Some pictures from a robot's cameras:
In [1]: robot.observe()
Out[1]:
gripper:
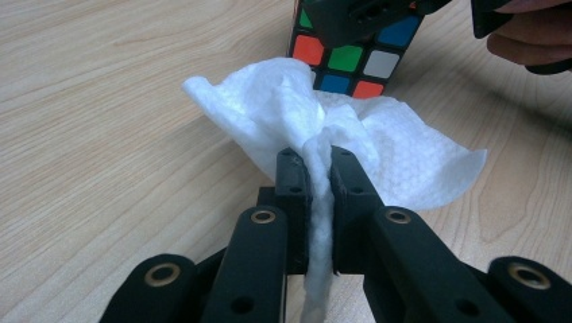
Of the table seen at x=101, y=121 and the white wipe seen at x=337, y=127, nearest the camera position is the white wipe.
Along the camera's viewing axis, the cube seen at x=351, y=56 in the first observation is 14.6 cm out.
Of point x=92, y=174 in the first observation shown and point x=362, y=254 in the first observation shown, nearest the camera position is point x=362, y=254 in the first observation shown.
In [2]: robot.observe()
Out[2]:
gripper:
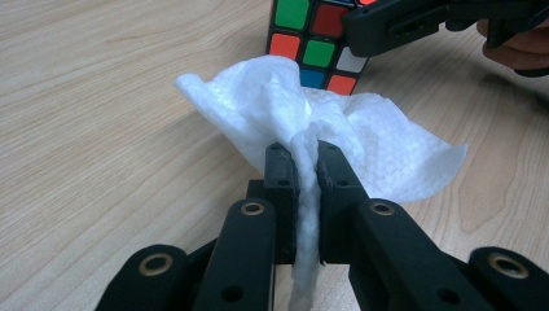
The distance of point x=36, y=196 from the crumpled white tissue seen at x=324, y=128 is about 12.1 cm.
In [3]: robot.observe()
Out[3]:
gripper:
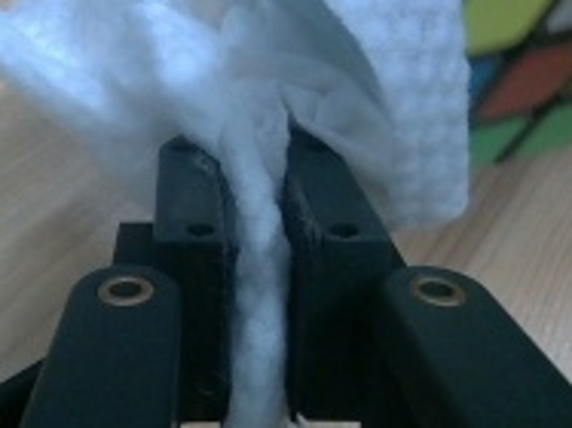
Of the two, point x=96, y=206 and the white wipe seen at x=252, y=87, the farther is point x=96, y=206.
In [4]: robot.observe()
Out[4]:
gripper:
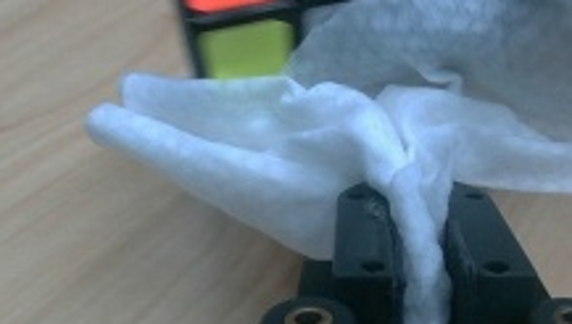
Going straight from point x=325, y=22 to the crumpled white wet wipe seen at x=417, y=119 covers 2.3 cm.
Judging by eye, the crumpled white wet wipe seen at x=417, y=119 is 9.4 cm from the camera.
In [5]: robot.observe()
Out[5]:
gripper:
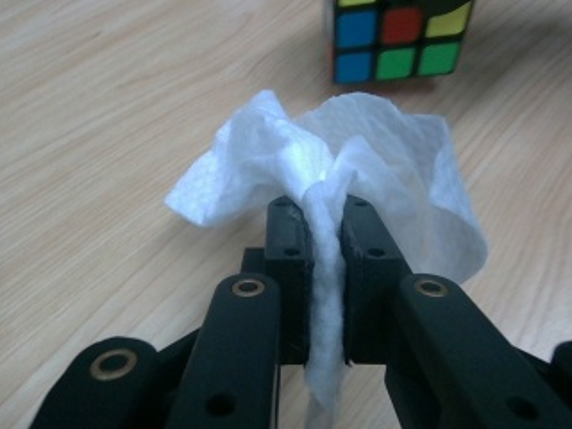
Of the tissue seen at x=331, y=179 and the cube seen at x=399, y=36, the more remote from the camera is the cube.
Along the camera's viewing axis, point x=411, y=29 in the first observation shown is 13.3 cm out.
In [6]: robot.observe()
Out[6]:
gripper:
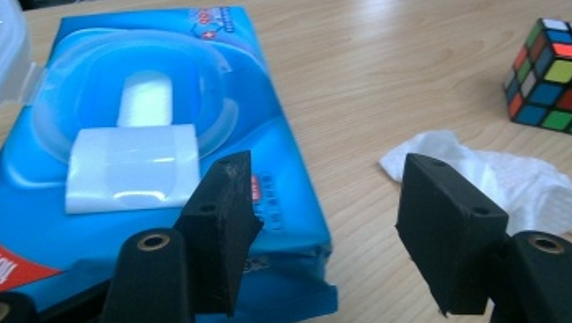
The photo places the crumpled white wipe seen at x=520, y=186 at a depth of 20.8 cm.
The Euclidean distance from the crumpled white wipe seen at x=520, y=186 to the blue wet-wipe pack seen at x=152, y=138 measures 20.7 cm.
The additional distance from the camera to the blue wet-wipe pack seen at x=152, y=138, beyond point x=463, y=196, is 5.7 cm.
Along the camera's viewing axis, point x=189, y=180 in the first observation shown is 13.2 cm out.
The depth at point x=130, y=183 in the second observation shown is 12.5 cm.
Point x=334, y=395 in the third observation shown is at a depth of 8.3 cm.
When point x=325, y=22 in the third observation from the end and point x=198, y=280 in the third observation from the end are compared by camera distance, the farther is point x=198, y=280 in the third observation from the end.
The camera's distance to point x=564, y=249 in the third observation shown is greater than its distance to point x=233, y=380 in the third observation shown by 9.8 cm.
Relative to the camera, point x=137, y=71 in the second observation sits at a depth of 16.5 cm.
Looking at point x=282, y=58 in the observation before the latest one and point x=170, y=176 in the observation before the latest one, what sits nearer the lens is point x=170, y=176 in the observation before the latest one.
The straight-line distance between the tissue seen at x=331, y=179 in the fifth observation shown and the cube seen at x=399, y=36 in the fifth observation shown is 10.0 cm.
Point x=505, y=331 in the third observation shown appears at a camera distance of 6.8 cm.
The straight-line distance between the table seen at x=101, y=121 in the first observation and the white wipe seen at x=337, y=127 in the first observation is 11.7 cm.
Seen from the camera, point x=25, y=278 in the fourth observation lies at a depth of 17.2 cm.
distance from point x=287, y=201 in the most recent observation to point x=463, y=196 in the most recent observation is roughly 6.3 cm
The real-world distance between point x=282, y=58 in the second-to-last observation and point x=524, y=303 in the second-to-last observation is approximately 16.7 cm.
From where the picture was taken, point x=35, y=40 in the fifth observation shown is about 23.7 cm away.
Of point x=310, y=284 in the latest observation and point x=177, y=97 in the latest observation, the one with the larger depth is point x=177, y=97 in the latest observation.
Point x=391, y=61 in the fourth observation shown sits 9.0 cm from the camera.
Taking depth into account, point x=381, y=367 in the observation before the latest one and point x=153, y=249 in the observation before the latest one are 9.3 cm apart.
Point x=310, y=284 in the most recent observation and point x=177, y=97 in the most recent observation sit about 10.2 cm from each other.
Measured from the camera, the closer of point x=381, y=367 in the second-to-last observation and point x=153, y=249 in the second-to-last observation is point x=381, y=367 in the second-to-last observation.
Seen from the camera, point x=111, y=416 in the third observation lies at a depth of 5.4 cm.
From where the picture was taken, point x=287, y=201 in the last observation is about 12.5 cm away.
